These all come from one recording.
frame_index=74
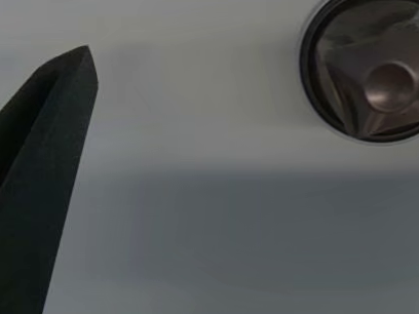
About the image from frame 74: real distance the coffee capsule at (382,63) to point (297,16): 3.3 centimetres
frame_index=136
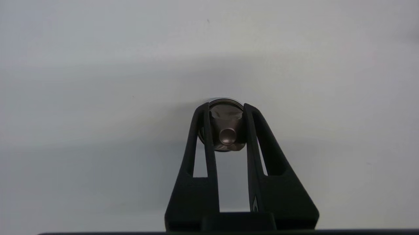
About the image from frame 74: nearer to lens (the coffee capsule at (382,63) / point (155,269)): the coffee capsule at (382,63)
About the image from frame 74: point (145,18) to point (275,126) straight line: 3.7 centimetres
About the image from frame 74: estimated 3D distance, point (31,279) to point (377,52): 6.6 centimetres
